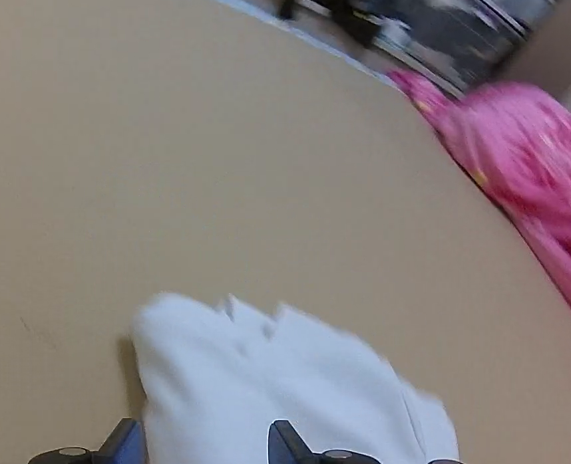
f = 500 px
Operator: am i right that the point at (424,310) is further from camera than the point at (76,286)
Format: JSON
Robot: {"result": true}
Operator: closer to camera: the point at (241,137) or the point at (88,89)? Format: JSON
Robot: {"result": "point at (88,89)"}
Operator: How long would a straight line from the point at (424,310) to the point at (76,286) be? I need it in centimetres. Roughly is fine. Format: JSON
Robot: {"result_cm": 41}
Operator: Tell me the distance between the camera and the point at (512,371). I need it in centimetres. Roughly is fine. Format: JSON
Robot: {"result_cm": 61}
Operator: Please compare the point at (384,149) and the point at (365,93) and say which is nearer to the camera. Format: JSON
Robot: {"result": "point at (384,149)"}
